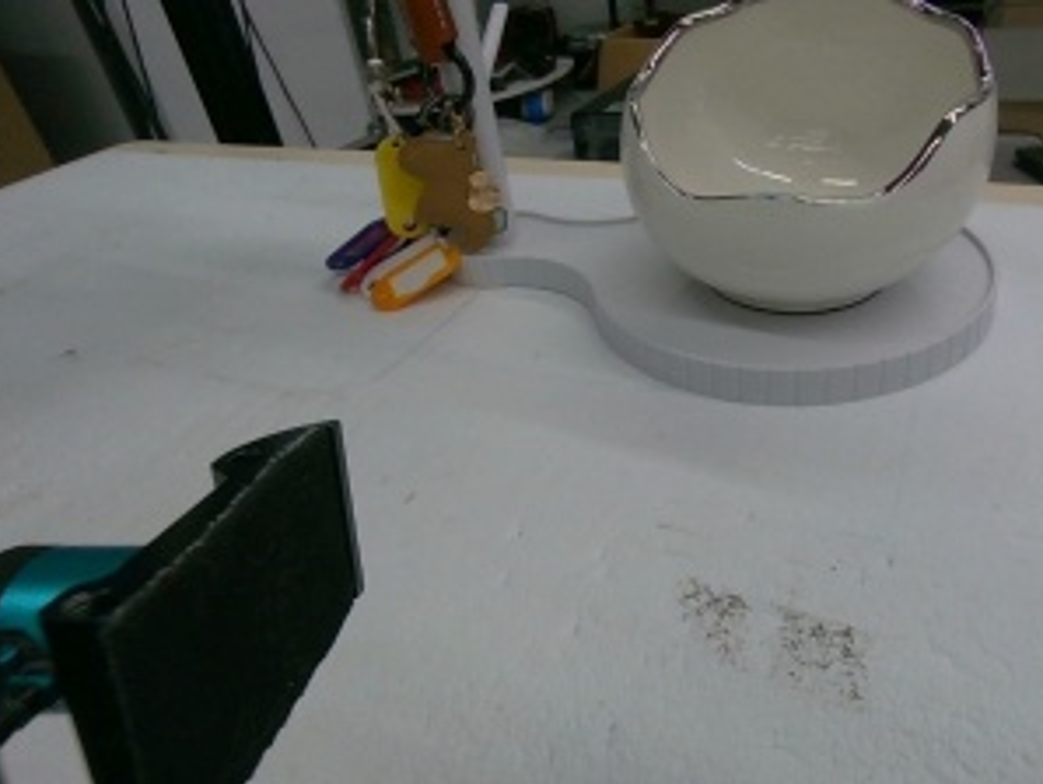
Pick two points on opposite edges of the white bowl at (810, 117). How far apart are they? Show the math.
Real size ≈ 12.2 cm
Edges: (624, 155), (988, 155)
Size in the image = 988 - 624 = 364 px
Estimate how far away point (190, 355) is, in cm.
34.0
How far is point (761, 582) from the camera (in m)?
0.21
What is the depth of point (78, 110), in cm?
172.7
